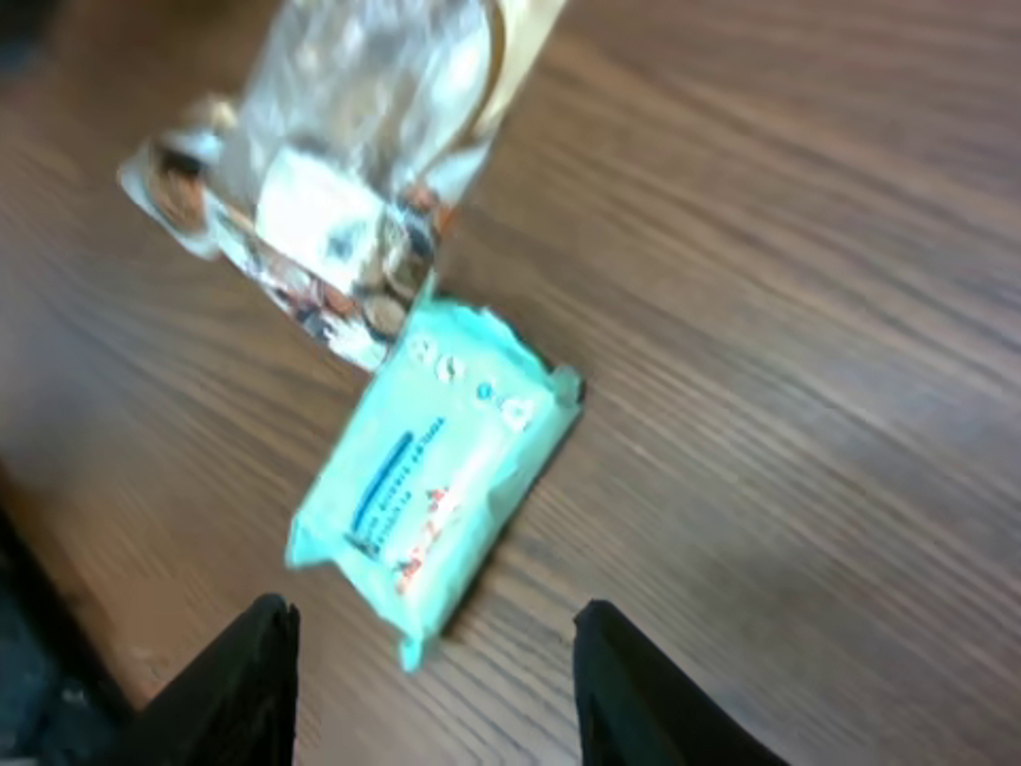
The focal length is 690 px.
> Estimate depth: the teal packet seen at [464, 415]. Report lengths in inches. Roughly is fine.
9
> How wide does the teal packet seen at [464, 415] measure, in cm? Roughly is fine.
7
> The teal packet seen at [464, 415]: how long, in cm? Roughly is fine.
11
